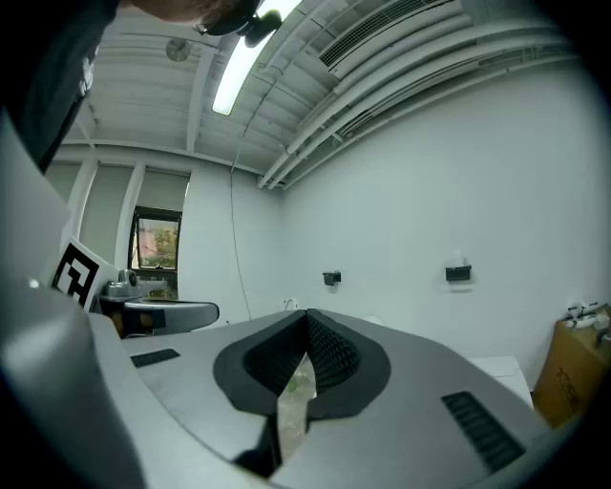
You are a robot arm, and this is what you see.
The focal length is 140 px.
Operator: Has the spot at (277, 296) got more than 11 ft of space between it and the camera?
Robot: no
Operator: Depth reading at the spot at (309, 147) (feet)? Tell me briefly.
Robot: Estimated at 4.9 ft.
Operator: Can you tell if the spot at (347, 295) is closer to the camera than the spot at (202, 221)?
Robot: yes
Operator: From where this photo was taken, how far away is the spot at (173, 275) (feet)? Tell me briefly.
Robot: The depth is 5.9 ft.
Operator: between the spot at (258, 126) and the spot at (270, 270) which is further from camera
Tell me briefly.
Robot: The spot at (270, 270) is the farther one.
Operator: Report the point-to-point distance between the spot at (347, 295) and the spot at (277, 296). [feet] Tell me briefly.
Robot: roughly 4.0 ft
